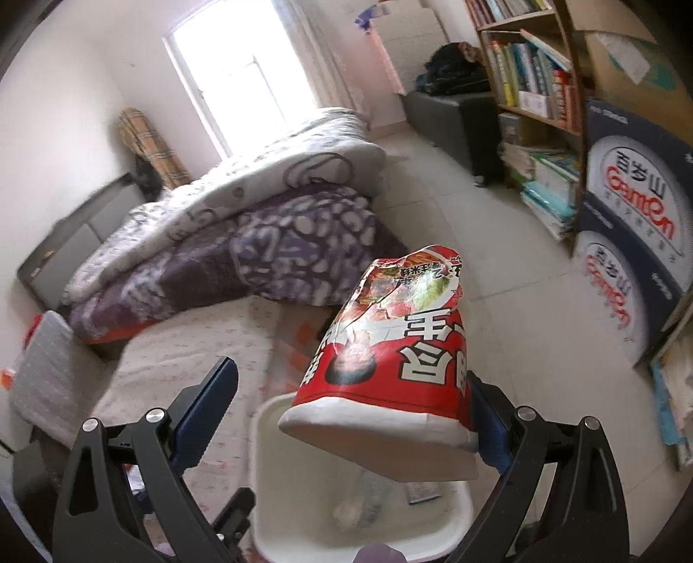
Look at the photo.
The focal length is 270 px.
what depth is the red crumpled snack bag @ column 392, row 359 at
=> 8.4 cm
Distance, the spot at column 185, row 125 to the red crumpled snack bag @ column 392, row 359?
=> 302.6 cm
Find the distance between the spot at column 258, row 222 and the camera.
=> 53.2 cm
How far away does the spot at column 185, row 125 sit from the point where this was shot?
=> 202.4 cm
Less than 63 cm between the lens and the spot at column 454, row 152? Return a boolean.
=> false
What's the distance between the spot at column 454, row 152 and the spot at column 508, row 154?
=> 35.7 cm
